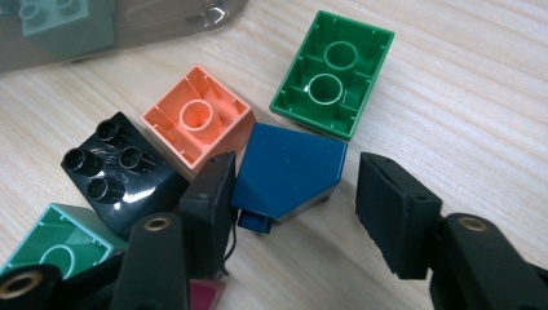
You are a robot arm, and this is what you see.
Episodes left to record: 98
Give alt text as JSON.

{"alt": "Black gripper jaws on either side of a dark blue toy brick, with other bricks scattered on a pale wood-grain surface"}

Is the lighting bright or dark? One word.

Bright

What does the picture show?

A black gripper is positioned around a dark blue block on a light wood-grain surface, with other colourful toy bricks nearby.

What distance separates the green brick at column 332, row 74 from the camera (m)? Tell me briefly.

Looks like 0.113 meters.

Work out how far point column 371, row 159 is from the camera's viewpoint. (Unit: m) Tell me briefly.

0.087 meters.

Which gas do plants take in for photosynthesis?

Carbon dioxide

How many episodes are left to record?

There are 98 episodes left to record.

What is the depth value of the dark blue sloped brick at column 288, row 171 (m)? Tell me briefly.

Close to 0.085 meters.

